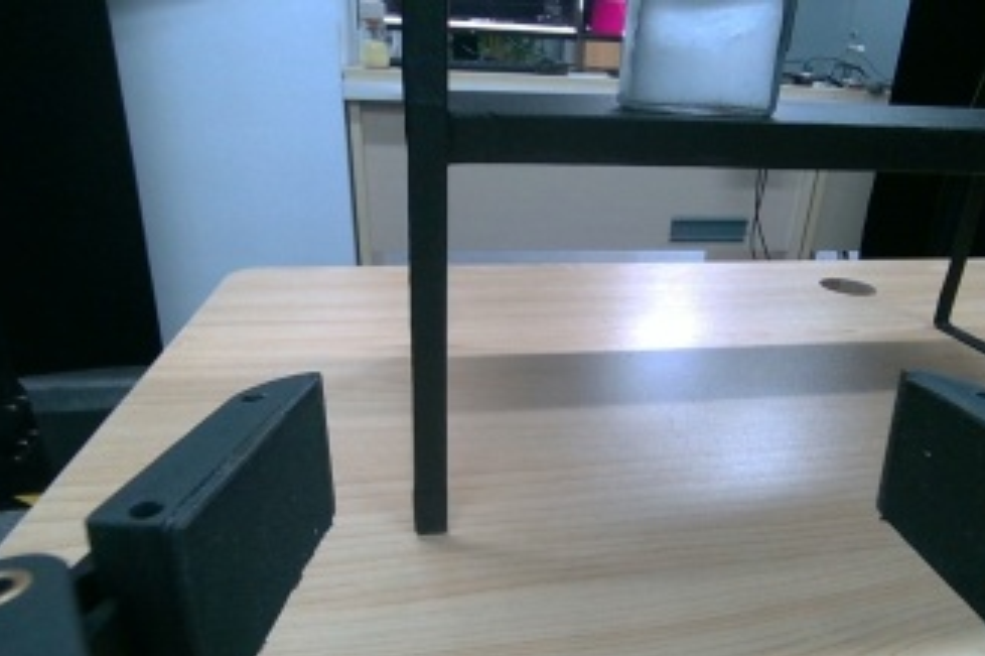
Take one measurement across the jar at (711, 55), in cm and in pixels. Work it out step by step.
Physical size ≈ 5.8 cm
Edge pixels: (624, 50), (781, 59)
Size in pixels = √((781 − 624)² + (59 − 50)²) = 157 px
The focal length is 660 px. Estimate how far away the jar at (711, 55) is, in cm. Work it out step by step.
Depth = focal length × physical size ÷ size in pixels = 660 × 5.8 ÷ 157 = 24.4 cm
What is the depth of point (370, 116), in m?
1.505
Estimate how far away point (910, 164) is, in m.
0.255
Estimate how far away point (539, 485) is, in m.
0.328
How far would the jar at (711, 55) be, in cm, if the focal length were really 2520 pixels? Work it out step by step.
Depth = focal length × physical size ÷ size in pixels = 2520 × 5.8 ÷ 157 = 93.1 cm
